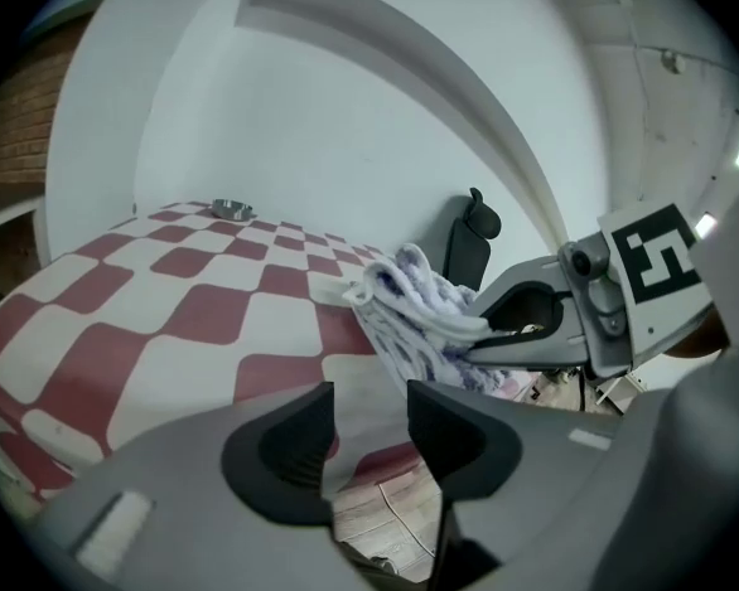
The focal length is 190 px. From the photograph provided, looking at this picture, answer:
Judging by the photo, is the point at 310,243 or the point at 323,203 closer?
the point at 310,243

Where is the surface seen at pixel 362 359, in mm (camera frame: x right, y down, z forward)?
(-7, 63, 181)

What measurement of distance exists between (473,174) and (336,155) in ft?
2.090

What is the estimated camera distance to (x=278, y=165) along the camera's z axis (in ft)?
1.570

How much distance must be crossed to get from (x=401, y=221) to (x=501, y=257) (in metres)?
0.865

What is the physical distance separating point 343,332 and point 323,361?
0.050 metres

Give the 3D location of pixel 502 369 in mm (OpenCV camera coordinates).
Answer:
(104, 59, 126)

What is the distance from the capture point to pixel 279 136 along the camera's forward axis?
0.433 meters

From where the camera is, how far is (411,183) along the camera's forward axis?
66.0cm

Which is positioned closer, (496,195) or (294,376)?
(294,376)

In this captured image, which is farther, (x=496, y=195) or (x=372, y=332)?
(x=496, y=195)

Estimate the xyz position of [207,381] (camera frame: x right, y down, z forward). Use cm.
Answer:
(-10.9, 5.9, 10.1)

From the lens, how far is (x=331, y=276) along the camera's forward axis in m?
0.321

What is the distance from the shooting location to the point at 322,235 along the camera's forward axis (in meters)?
0.565

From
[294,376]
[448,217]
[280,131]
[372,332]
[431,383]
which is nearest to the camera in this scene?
[431,383]

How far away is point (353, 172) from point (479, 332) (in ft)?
2.087

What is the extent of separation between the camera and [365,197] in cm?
63.1

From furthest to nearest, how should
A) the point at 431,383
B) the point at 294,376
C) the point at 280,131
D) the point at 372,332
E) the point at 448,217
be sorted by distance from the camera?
the point at 448,217
the point at 280,131
the point at 372,332
the point at 294,376
the point at 431,383

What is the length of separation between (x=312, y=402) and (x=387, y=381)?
0.354ft

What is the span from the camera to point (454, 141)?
611 mm

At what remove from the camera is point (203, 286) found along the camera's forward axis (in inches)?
6.73

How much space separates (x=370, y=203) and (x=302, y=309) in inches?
22.34

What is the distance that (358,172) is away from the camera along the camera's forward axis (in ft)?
1.887
